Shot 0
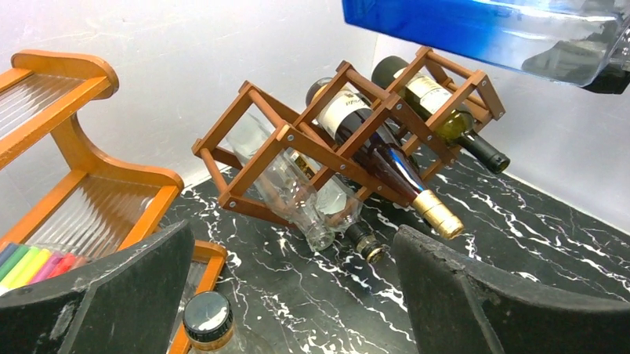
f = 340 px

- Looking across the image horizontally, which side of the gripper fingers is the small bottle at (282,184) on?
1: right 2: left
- 2
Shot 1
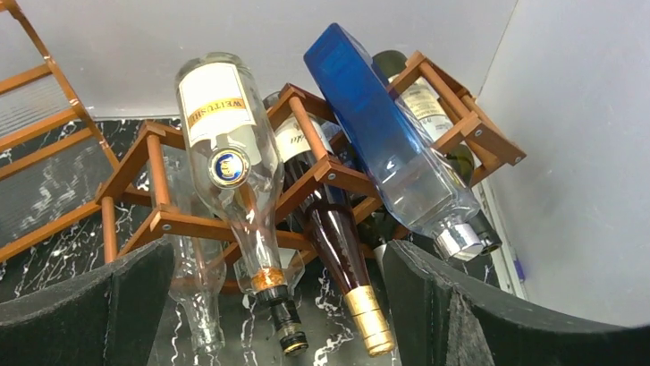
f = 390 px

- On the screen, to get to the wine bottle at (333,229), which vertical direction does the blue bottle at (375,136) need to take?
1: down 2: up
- 1
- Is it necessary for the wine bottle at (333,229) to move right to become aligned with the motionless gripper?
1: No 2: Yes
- 1
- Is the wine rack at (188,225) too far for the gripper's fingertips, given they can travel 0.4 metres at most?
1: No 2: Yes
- 1
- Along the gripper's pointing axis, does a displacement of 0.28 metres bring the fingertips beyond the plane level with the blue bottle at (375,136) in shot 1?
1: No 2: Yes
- 2
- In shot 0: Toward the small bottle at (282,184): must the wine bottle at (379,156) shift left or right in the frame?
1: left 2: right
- 1
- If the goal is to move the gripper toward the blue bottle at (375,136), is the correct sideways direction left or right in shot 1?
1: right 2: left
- 1
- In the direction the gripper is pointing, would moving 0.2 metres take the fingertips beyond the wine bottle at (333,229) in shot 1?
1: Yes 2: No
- 1
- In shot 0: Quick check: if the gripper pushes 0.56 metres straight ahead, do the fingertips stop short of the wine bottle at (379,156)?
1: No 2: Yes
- 1
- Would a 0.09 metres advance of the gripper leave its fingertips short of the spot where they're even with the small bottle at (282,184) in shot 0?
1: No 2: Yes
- 2
